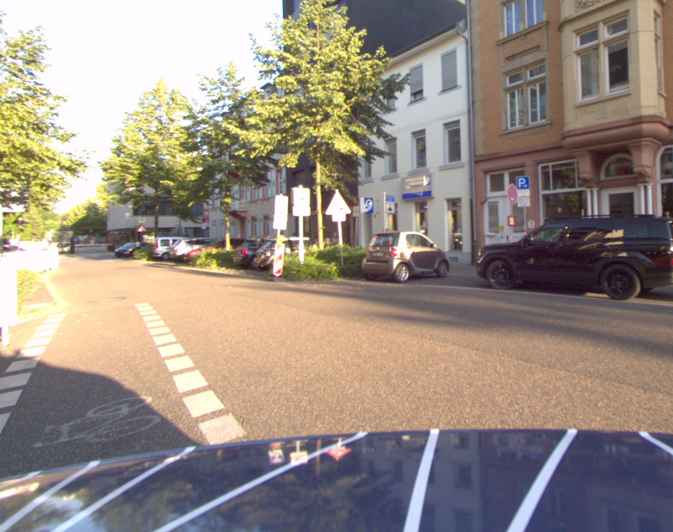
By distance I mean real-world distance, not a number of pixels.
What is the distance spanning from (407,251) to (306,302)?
3703 mm

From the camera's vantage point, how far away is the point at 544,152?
13004mm

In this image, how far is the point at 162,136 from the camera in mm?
36699

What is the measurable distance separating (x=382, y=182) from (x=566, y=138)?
1122 cm

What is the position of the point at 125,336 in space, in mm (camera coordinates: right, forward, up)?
(-3346, 8072, -1137)

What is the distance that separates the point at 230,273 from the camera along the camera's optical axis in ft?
64.6

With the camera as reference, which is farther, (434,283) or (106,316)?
(434,283)

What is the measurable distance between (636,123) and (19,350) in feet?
45.3

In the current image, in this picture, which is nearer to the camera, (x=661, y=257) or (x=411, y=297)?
(x=661, y=257)

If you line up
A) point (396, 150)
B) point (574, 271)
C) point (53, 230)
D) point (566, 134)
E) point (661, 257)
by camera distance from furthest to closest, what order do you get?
point (53, 230)
point (396, 150)
point (566, 134)
point (574, 271)
point (661, 257)

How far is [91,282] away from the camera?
19182 millimetres

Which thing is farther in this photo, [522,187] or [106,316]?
[522,187]

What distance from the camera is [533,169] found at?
13.5 m

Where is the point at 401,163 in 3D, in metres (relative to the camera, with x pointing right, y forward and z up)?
(3.33, 19.94, 5.13)

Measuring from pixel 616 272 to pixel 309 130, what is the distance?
1333cm

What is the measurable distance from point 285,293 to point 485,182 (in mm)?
9239

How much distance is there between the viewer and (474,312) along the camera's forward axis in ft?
24.8

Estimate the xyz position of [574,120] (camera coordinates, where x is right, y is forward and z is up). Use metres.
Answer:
(7.29, 10.86, 4.44)

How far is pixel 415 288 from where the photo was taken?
1149cm

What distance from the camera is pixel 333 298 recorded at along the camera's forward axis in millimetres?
10274

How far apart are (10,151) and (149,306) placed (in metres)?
4.27

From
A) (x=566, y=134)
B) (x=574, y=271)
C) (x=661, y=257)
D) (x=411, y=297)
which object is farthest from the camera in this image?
(x=566, y=134)

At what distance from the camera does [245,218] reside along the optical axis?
37.9m
